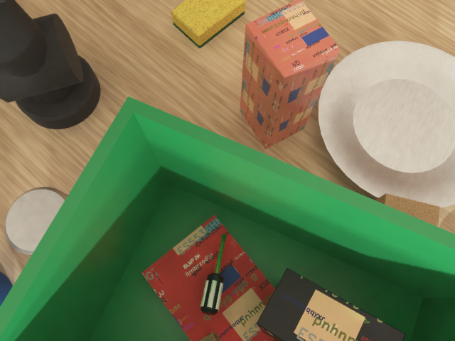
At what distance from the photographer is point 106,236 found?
373 mm

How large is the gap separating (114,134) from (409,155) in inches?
16.41

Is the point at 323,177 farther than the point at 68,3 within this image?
No

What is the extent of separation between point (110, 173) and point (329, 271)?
12.21 inches

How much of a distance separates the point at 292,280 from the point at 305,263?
0.107 meters

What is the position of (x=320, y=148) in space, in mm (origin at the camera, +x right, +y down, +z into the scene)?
(134, -32, 541)

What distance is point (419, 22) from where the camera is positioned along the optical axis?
0.609 meters

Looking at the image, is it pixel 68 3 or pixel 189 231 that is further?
pixel 68 3

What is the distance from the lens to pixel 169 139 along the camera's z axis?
1.112ft

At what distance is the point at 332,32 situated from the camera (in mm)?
603

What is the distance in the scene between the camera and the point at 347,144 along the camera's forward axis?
1.743 ft

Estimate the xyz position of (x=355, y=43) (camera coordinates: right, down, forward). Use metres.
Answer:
(0.202, -0.201, 0.597)

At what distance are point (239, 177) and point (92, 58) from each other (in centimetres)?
37.2

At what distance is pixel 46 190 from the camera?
16.05 inches

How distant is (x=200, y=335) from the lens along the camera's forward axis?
1.474ft

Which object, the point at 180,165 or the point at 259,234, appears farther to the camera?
the point at 259,234

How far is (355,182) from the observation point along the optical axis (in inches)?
19.75
